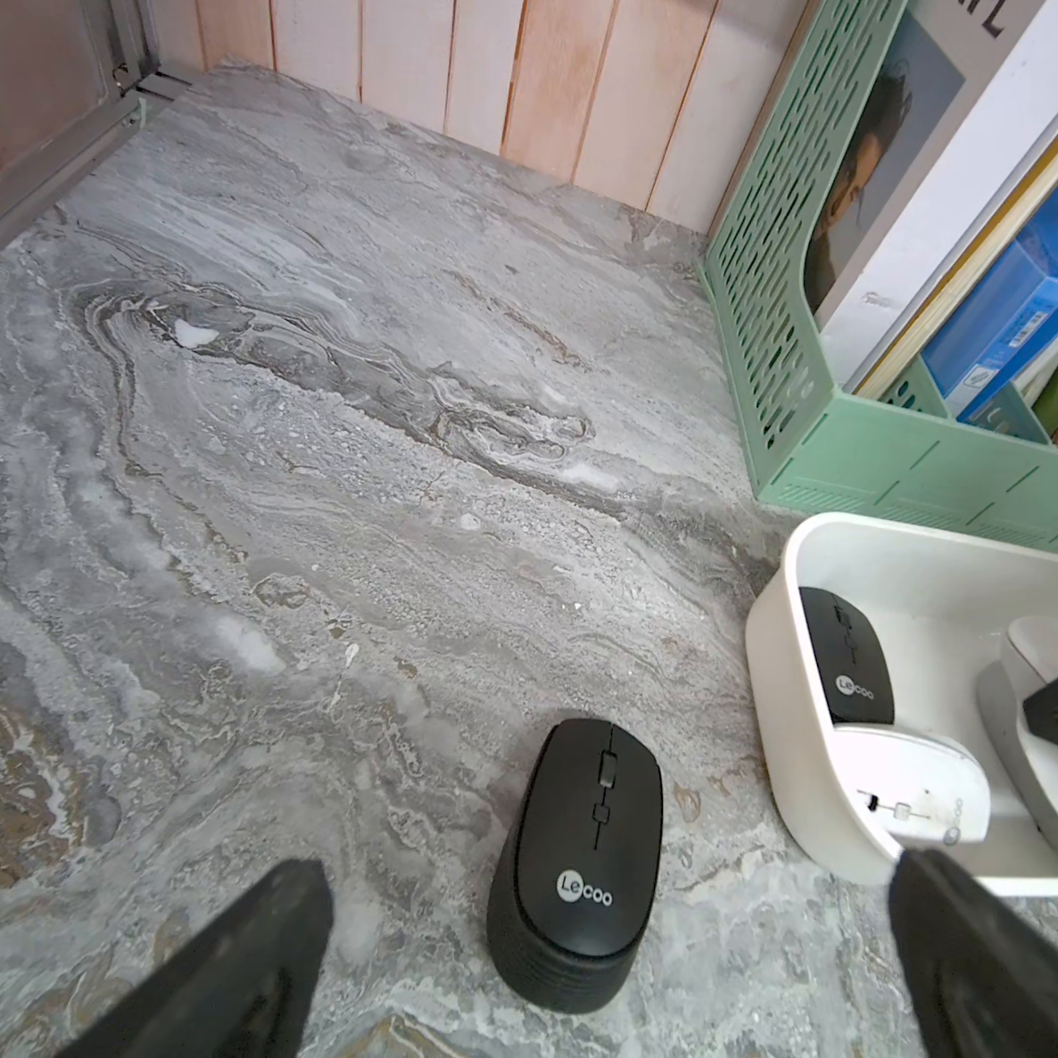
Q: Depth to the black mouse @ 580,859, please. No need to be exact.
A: The black mouse @ 580,859 sits about 0.21 metres away.
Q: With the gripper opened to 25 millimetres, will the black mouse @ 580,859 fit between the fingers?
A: No.
